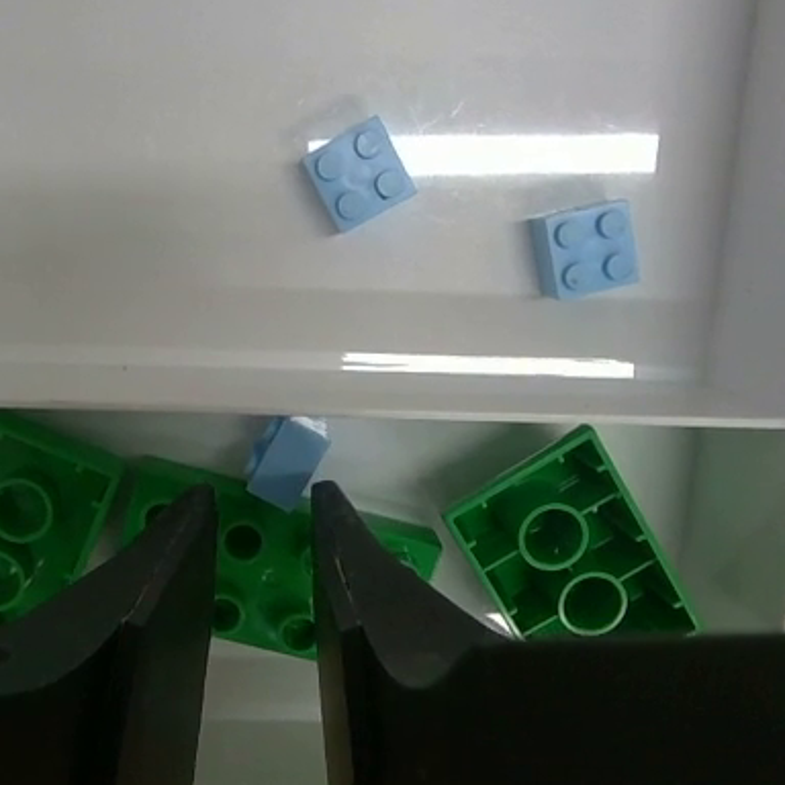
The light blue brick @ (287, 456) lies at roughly 15.4 cm from the camera.
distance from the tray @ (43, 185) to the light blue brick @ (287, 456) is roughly 7.0 cm
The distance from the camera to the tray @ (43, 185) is 15.6 cm.
